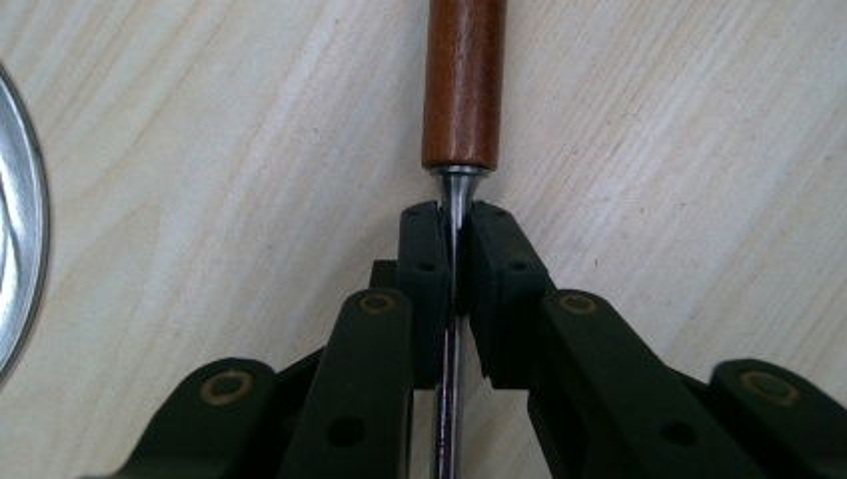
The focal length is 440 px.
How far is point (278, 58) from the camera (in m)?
0.111
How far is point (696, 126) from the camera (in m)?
0.108
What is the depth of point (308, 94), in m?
0.111
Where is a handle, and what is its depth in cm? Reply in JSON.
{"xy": [466, 20], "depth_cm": 8.5}
